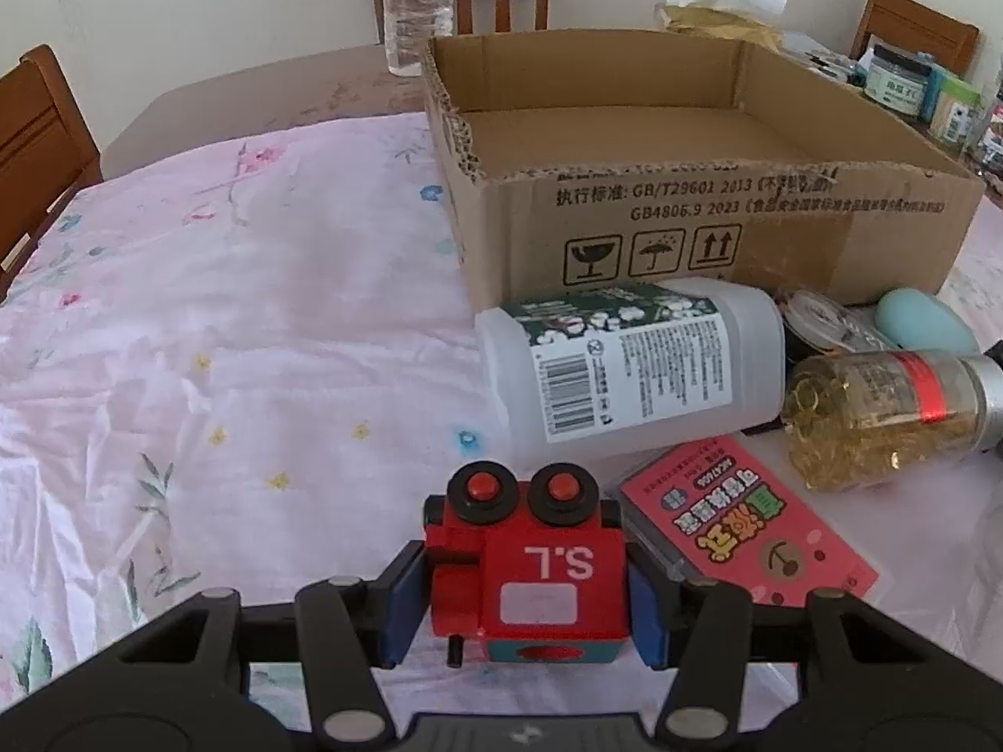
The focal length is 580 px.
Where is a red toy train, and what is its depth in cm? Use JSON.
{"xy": [530, 563], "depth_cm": 13.0}
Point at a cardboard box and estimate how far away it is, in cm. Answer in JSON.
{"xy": [812, 207], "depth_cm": 19.1}
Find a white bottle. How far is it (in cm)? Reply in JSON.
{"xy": [599, 373], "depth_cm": 14.6}
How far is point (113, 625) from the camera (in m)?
0.139
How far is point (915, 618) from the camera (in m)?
0.149
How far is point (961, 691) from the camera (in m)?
0.054
